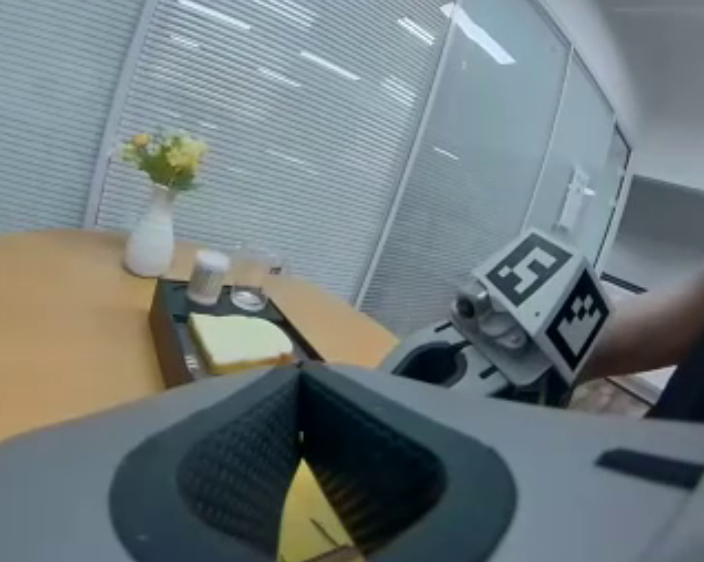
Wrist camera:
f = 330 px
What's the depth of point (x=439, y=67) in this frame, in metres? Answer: About 1.199 m from the camera.
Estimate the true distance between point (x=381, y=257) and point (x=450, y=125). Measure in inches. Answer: The distance is about 26.2 in.
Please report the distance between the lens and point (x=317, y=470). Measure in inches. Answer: Point (x=317, y=470) sits about 4.5 in away.
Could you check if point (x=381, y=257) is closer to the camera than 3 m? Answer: yep
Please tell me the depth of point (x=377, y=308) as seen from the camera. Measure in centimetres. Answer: 160.4 cm or so.
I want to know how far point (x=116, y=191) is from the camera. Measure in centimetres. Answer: That's 80.8 cm.
